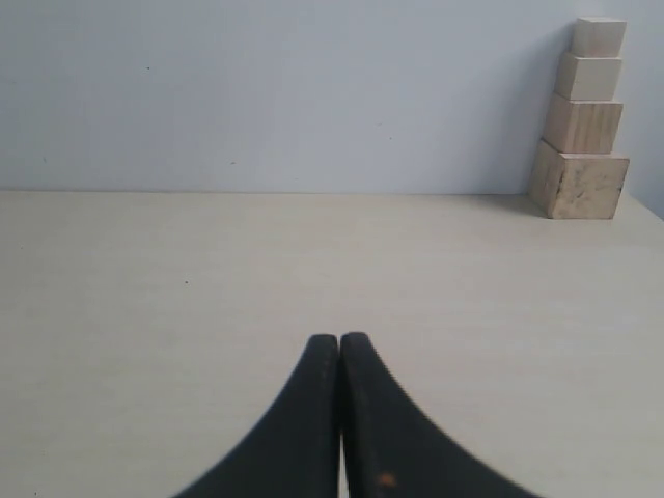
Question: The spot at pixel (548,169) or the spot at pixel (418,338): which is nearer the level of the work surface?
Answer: spot at pixel (418,338)

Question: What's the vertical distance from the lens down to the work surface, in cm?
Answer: 29

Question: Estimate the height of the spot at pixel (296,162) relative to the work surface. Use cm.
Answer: 5

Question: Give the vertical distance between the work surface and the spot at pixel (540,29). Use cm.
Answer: 21

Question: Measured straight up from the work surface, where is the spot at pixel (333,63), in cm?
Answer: 17

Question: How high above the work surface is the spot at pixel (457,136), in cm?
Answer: 8

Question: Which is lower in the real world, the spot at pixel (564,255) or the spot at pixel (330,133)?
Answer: spot at pixel (564,255)

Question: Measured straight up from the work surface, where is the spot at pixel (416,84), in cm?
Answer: 15

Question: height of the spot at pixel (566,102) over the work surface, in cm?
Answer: 14

